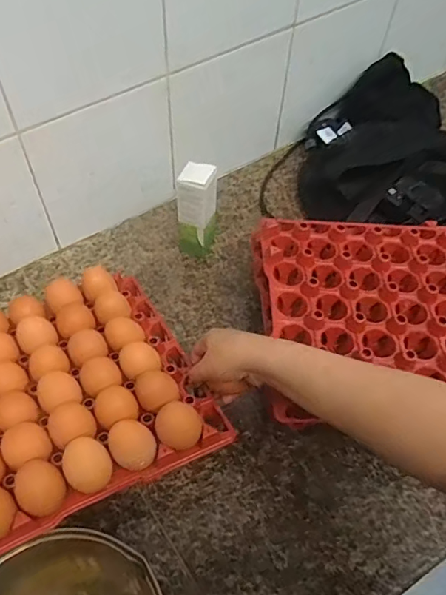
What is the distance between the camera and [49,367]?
0.519m

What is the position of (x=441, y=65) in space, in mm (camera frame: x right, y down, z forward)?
(406, -427, 1016)

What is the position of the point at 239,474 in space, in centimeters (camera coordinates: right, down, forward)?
(1.8, 20.8, 55.7)

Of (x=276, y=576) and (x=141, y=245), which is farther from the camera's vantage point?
(x=141, y=245)

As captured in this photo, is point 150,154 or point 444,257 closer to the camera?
point 444,257

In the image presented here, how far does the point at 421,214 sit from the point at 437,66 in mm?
408

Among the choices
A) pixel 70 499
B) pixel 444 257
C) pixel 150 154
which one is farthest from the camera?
pixel 150 154

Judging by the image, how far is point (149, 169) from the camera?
29.34 inches

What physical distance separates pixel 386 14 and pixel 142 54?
421mm

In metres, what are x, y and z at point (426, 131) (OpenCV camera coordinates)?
(0.305, -0.245, 0.805)

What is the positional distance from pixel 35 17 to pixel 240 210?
367 millimetres

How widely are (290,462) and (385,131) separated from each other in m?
0.516

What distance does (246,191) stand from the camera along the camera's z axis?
83.2 cm

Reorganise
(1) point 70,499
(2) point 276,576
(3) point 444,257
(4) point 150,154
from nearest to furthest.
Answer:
1. (1) point 70,499
2. (2) point 276,576
3. (3) point 444,257
4. (4) point 150,154

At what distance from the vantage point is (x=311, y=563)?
50.2 centimetres

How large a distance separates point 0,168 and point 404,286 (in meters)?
0.512

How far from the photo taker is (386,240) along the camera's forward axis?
66.0 centimetres

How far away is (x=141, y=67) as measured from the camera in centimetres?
64.3

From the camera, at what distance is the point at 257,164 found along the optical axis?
33.83 inches

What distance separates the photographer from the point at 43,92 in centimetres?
66.8

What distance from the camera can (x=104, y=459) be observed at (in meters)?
0.445

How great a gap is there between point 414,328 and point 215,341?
0.817ft

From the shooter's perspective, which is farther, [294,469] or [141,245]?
[141,245]
